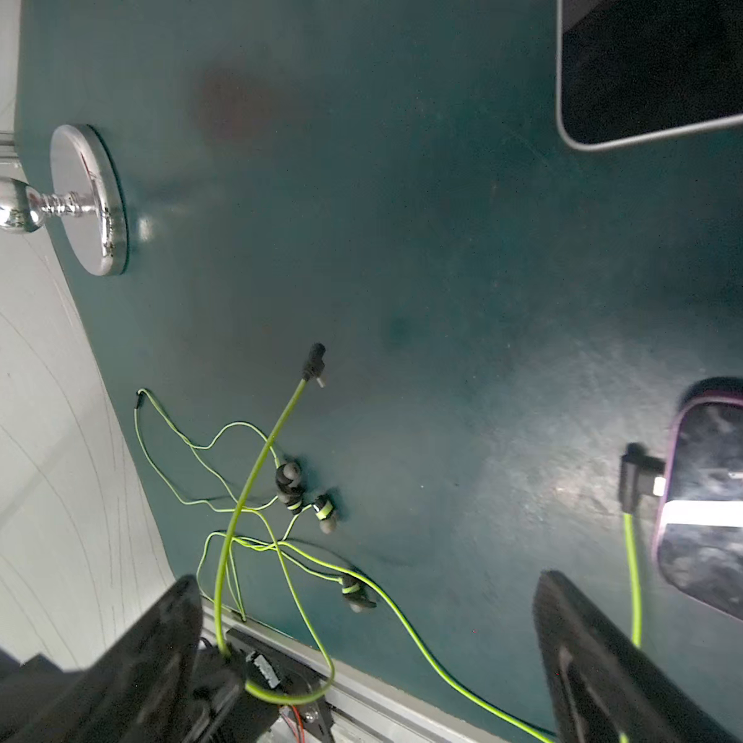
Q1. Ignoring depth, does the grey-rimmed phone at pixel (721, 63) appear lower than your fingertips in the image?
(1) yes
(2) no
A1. (2) no

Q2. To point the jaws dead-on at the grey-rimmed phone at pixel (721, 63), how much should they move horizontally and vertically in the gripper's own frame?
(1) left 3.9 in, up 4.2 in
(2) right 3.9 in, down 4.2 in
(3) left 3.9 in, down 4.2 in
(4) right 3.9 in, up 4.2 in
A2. (4) right 3.9 in, up 4.2 in

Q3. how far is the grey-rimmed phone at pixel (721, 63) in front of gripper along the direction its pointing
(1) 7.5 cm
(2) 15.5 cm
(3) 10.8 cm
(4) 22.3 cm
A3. (1) 7.5 cm

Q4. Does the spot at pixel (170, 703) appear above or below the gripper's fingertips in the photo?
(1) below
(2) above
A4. (1) below

